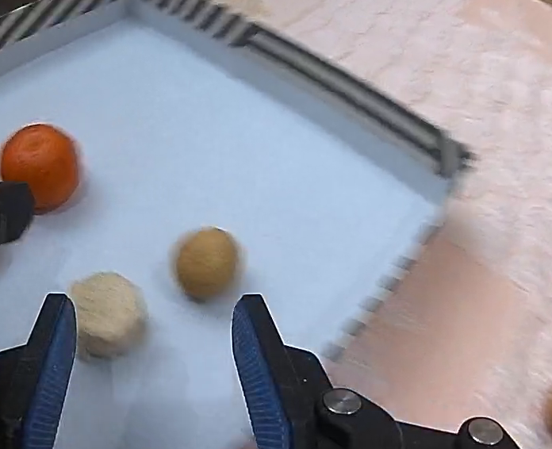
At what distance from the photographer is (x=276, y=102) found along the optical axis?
0.811ft

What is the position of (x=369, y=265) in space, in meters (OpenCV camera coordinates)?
(0.039, 0.017, 0.196)

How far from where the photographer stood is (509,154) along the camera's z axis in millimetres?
264

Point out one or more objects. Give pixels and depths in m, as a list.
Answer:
- pink quilted bed cover [538,115]: 0.299 m
- pale beige ridged chunk [107,315]: 0.145 m

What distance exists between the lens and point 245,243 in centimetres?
19.2

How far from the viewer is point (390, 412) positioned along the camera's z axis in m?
0.161

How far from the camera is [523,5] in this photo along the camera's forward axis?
42.9cm

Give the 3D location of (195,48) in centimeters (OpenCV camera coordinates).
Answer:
(-4.3, -9.9, 26.1)

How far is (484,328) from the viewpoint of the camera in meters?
0.189

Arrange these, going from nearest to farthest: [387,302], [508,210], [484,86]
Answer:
[387,302] → [508,210] → [484,86]

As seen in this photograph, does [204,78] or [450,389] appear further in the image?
[204,78]

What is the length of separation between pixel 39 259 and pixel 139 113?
0.304ft

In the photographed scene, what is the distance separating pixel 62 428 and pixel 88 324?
0.117 feet

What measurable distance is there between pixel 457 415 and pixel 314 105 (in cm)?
15.4

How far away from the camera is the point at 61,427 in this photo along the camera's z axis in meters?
0.134

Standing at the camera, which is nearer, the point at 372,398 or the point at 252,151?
the point at 372,398

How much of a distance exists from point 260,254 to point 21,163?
98 mm

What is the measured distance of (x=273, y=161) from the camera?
0.222 metres
